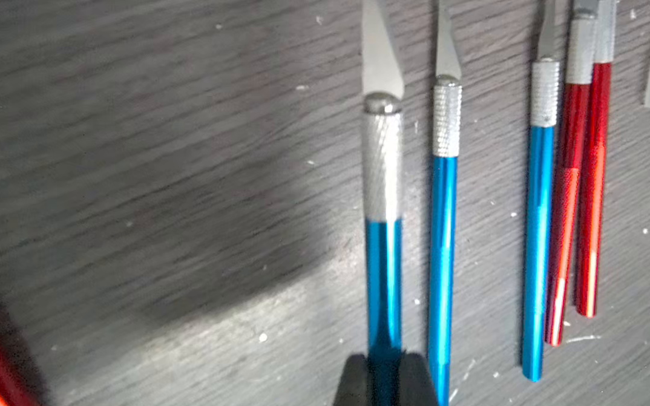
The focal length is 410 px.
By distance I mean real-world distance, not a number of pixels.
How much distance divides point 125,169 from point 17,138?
0.82 inches

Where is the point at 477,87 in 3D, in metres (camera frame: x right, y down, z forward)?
(0.048, -0.034, 0.120)

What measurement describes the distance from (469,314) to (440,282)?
25mm

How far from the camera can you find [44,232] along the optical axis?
10.2cm

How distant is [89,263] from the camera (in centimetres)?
10.6

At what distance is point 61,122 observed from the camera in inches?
3.76

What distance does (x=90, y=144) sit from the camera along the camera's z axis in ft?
0.32

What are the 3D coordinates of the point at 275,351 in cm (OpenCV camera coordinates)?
(-1.3, 4.0, 12.8)

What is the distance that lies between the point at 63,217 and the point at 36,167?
0.01m

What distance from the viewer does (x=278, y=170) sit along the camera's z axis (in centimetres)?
11.1

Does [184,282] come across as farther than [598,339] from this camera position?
No

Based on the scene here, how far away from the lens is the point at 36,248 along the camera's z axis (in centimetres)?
10.3

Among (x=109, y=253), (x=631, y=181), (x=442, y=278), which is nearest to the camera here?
(x=109, y=253)

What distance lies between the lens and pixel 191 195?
108 mm

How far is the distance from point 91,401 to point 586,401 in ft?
0.63

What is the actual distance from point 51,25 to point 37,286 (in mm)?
55

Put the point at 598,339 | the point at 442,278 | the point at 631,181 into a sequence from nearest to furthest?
1. the point at 442,278
2. the point at 631,181
3. the point at 598,339

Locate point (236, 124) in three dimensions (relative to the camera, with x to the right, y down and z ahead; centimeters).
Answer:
(-2.2, -1.9, 10.5)

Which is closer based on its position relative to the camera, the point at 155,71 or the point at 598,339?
the point at 155,71

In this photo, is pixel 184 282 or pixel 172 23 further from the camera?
pixel 184 282

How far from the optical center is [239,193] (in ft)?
0.36

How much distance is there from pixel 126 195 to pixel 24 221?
0.02 m

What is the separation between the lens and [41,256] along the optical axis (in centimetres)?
10.3
